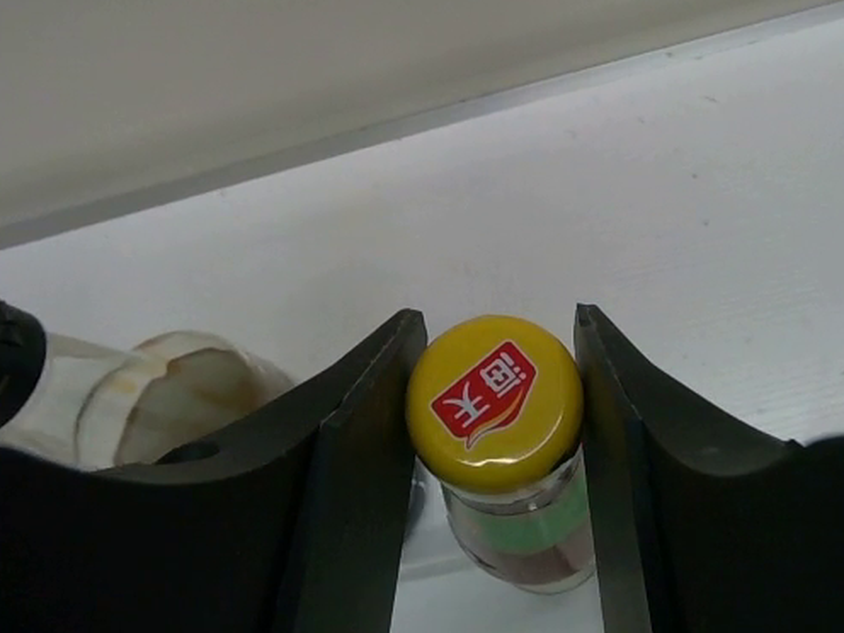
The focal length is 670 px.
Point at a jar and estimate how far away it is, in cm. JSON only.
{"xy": [494, 400], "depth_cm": 11.2}
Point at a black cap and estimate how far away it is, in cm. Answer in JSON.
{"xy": [11, 339], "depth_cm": 14.2}
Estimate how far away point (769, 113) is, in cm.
41.0
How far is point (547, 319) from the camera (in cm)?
37.8
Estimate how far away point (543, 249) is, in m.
0.399
